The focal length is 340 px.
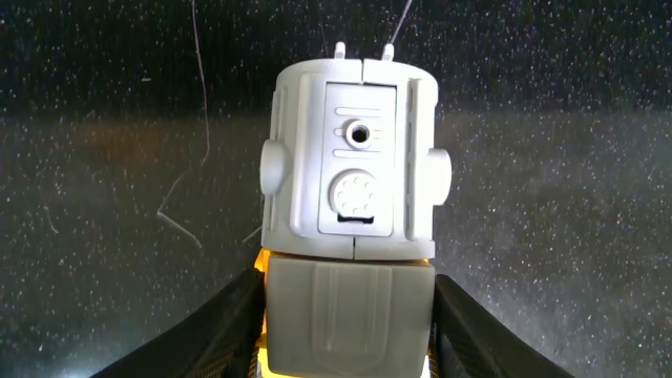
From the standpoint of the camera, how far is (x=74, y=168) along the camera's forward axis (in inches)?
5.64

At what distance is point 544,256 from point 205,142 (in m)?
0.163

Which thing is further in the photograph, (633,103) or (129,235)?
(633,103)

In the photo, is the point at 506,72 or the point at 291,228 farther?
the point at 506,72

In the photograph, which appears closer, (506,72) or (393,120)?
(393,120)

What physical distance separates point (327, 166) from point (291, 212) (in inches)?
0.58

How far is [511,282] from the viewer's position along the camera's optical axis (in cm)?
15.3

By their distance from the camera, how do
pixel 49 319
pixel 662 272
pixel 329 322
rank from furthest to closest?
pixel 662 272 > pixel 49 319 > pixel 329 322

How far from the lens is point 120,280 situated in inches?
5.47

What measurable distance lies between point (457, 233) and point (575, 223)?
59 mm

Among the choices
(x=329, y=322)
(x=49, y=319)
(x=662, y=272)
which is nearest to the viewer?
(x=329, y=322)

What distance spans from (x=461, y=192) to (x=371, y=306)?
9.3 cm

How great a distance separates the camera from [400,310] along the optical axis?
0.085 meters

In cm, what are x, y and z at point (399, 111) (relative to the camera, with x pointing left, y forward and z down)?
(-1.8, 8.8, -2.0)

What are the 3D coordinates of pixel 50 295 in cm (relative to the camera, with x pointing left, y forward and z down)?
(11.2, 13.6, 4.3)

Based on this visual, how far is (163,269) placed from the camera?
0.463ft

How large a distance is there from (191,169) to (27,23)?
98 millimetres

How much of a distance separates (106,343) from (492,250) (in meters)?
0.169

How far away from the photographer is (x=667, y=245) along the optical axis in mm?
162

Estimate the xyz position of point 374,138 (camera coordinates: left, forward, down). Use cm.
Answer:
(-1.2, 8.8, -1.3)

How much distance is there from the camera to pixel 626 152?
166 mm

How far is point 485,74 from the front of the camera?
16.6cm

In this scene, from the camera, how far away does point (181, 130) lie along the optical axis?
149 millimetres
